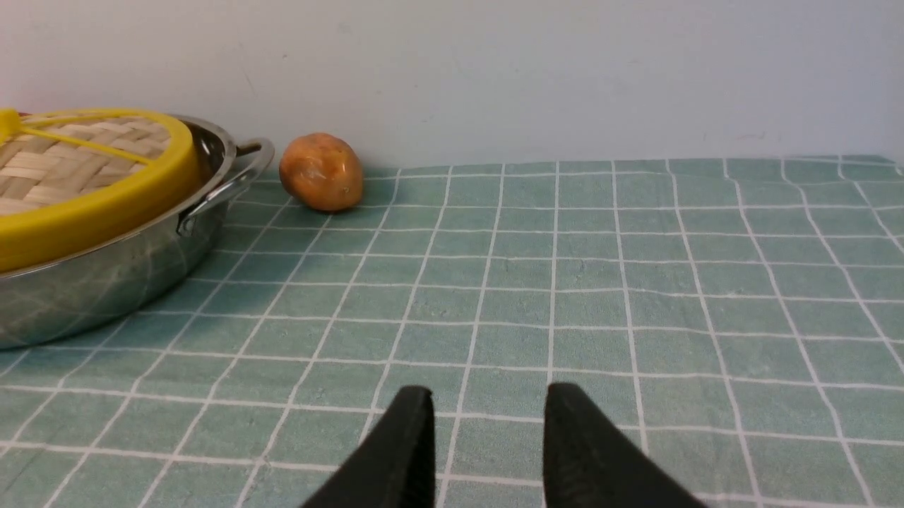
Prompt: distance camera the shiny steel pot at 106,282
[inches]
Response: Roughly 14.4 inches from the viewpoint.

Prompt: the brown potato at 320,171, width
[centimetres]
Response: The brown potato at 320,171: about 6.6 centimetres.

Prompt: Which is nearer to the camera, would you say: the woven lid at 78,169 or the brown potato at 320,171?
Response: The woven lid is nearer the lens.

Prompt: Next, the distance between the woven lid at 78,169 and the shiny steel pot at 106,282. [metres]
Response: Straight line: 0.087 metres.

